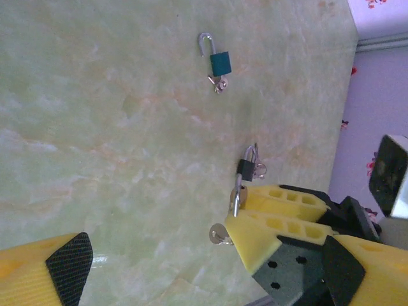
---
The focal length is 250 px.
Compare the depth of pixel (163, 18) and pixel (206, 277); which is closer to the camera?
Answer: That would be pixel (163, 18).
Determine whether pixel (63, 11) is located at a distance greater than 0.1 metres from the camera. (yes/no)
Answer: Yes
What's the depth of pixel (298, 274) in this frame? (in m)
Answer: Roughly 0.15 metres from the viewpoint.
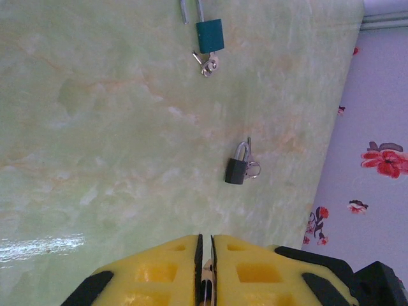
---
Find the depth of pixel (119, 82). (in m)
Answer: It's roughly 0.17 metres from the lens.
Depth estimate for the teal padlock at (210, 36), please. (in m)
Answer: The camera is 0.21 metres from the teal padlock at (210, 36).
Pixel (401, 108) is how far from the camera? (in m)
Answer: 0.63 metres from the camera.
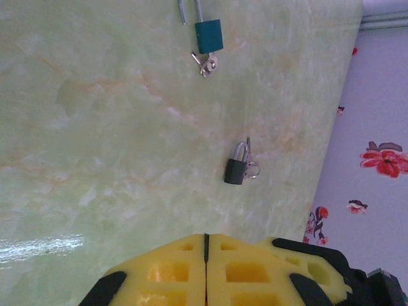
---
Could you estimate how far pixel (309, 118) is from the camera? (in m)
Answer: Estimated at 0.49 metres.
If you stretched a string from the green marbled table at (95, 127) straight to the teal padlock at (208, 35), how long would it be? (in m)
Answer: Somewhere around 0.12 metres.
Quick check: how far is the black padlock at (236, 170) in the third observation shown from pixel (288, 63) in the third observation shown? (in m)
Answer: It comes to 0.19 metres.
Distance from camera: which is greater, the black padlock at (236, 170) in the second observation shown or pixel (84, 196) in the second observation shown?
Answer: The black padlock at (236, 170) in the second observation shown is farther.
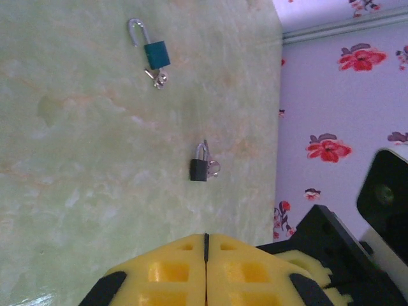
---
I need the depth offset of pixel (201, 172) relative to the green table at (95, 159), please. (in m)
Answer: I'd say 0.13 metres.
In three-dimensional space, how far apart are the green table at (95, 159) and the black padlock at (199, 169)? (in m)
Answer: Around 0.15 metres, point to point.
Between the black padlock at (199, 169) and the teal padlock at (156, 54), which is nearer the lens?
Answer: I'd say the teal padlock.
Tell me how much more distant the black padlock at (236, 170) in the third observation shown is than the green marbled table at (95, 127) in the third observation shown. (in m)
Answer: 0.13 metres, approximately.
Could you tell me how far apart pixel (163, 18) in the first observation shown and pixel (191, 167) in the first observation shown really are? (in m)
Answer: They're about 0.15 metres apart.
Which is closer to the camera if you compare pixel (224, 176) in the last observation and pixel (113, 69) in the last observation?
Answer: Pixel (113, 69) in the last observation.
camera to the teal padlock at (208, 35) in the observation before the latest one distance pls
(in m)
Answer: 0.21 metres from the camera.
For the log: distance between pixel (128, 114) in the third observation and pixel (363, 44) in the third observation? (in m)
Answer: That's roughly 0.77 metres.
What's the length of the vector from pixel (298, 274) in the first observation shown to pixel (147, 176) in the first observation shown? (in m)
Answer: That's roughly 0.15 metres.
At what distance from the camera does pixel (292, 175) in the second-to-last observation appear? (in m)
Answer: Roughly 0.48 metres.
